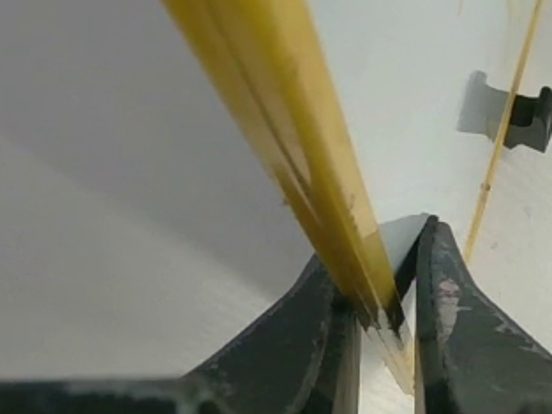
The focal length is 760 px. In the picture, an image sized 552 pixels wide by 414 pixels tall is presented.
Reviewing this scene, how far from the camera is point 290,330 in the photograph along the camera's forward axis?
94 mm

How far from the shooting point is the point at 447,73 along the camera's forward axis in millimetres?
288

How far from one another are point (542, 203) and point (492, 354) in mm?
228

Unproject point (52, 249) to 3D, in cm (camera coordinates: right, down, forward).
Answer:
(-6.1, 1.1, 22.4)

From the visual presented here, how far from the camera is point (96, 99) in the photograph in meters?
0.236

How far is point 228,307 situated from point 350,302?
141 millimetres

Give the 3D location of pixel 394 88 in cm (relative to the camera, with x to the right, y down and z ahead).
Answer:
(4.3, -4.3, 27.4)

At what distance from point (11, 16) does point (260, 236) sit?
0.098 metres

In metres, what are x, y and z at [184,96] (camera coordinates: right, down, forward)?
(-0.028, -0.035, 0.246)

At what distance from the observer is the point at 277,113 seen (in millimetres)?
67

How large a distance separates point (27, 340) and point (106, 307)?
2.2cm

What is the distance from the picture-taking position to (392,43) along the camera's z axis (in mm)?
278

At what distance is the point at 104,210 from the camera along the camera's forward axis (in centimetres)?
23.1

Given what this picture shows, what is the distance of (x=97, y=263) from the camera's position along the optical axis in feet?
0.748

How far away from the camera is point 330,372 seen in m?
0.083

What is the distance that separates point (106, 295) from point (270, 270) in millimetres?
50

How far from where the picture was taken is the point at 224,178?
0.807 feet

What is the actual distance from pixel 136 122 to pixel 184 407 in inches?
8.24
